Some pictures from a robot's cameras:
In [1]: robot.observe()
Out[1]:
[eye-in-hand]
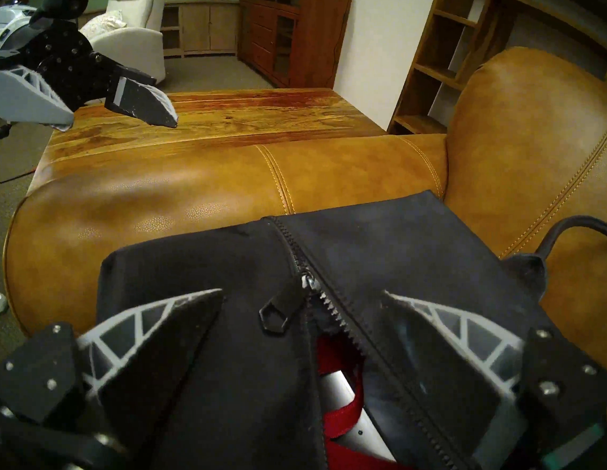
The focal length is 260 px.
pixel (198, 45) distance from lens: 287 centimetres
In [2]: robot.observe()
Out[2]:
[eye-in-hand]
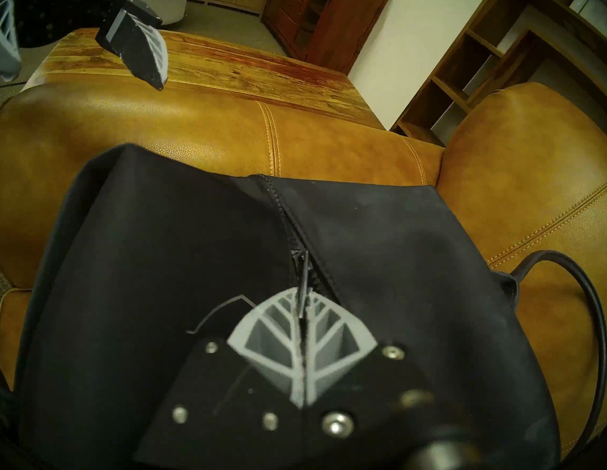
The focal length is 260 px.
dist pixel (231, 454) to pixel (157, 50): 19 centimetres
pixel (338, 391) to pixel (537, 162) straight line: 44 centimetres
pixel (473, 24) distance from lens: 98 centimetres
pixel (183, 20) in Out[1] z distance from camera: 259 centimetres
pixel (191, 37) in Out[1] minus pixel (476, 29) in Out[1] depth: 187 centimetres
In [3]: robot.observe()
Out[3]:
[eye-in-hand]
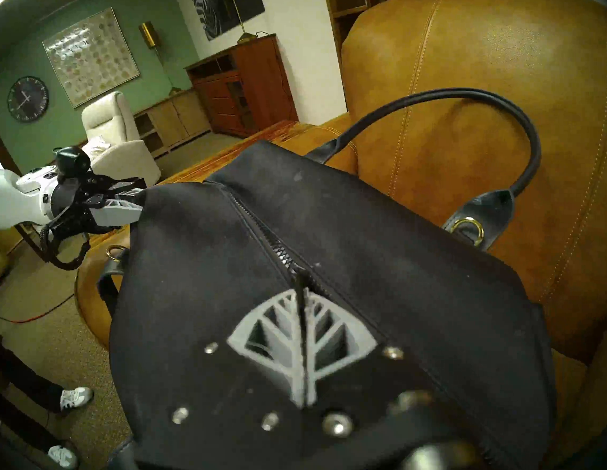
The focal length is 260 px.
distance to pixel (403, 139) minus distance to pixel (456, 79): 9 centimetres
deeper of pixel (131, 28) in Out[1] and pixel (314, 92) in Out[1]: Pixel (131, 28) in Out[1]
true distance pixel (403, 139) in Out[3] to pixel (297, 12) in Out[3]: 204 centimetres
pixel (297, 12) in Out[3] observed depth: 174 centimetres
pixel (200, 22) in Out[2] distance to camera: 212 centimetres
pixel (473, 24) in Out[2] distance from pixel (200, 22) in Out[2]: 236 centimetres
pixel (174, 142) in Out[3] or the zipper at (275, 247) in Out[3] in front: The zipper at (275, 247) in Out[3]
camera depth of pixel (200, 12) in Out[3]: 277 centimetres
